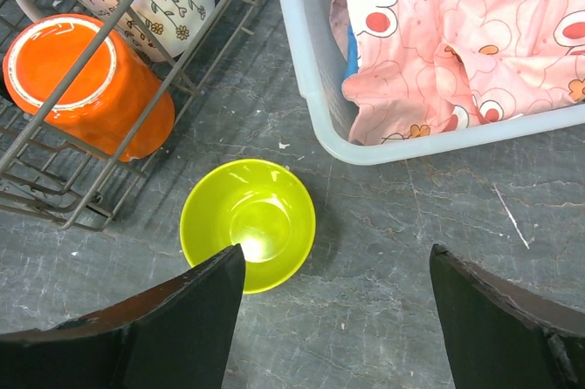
[request] Project the fingertip-to-dish rack located at (47, 166) vector onto the approach axis: how long is it?
A: 17.6 cm
B: 28.1 cm
[reply] A
[request] Check whether the dish rack located at (47, 166) lies right of the TCP.
A: Yes
B: No
[reply] B
[request] Relative to the gripper, how far over to the left or right is the thin white scratch located at (505, 202)?
A: right by 16.0 cm
B: left by 16.0 cm
[reply] A
[request] the lime-green bowl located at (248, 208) less than 50 cm from the end effector fingertips
A: No
B: Yes
[reply] B
